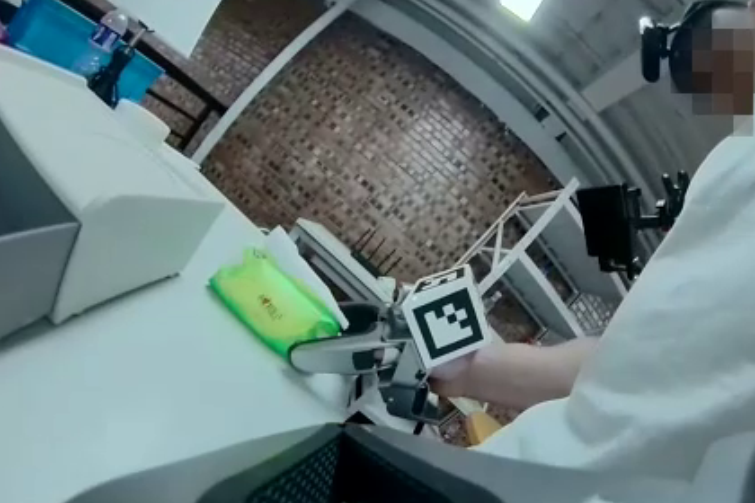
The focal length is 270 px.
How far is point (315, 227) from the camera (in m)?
1.538
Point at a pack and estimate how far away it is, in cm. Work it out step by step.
Location: (272, 306)
Edge pixels: (230, 265), (313, 341)
Apparent span = √((313 − 230)² + (341 − 265)²) = 113 px
Real span ≈ 11.3 cm
Distance from the camera = focal length × real span ÷ apparent span = 270 × 11.3 ÷ 113 = 27.0 cm
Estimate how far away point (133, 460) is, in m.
0.099
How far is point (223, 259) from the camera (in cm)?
33.2
